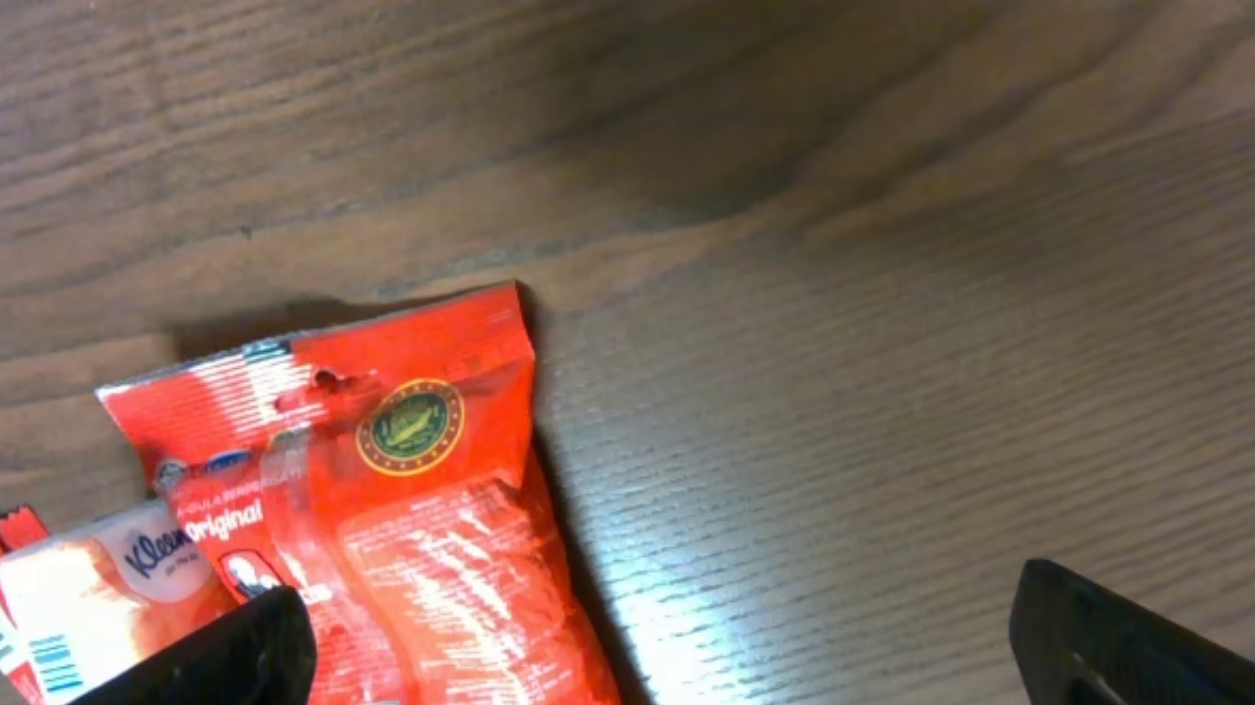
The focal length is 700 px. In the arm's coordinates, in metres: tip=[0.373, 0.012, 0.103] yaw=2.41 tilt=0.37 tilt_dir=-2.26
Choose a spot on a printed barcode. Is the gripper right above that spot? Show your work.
Printed barcode: pixel (56, 665)
Going straight down, the gripper lands at: (652, 476)
Offset right in the image ~ -0.139 m
Offset up in the image ~ -0.037 m
Image right, in the arm's axes = (cos(yaw), sin(yaw)) = (cos(2.41), sin(2.41)) = (-0.744, 0.668)
Image up, in the arm's axes = (-sin(yaw), cos(yaw)) = (-0.668, -0.744)
Move = offset right * image right + offset up * image up = -0.139 * (-0.744, 0.668) + (-0.037) * (-0.668, -0.744) = (0.128, -0.065) m
New position = tip + move = (0.373, 0.012) + (0.128, -0.065) = (0.501, -0.053) m
Length of the move = sqrt(0.128**2 + (-0.065)**2) = 0.144 m
Lined up (within 0.02 m)? 0.144 >= 0.02, so no
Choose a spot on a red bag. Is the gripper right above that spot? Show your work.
Red bag: pixel (332, 441)
Going straight down, the gripper lands at: (652, 476)
Offset right in the image ~ -0.084 m
Offset up in the image ~ 0.013 m
Image right, in the arm's axes = (cos(yaw), sin(yaw)) = (cos(2.41), sin(2.41)) = (-0.744, 0.668)
Image up, in the arm's axes = (-sin(yaw), cos(yaw)) = (-0.668, -0.744)
Move = offset right * image right + offset up * image up = -0.084 * (-0.744, 0.668) + 0.013 * (-0.668, -0.744) = (0.054, -0.066) m
New position = tip + move = (0.373, 0.012) + (0.054, -0.066) = (0.427, -0.054) m
Length of the move = sqrt(0.054**2 + (-0.066)**2) = 0.085 m
Lined up (within 0.02 m)? 0.085 >= 0.02, so no
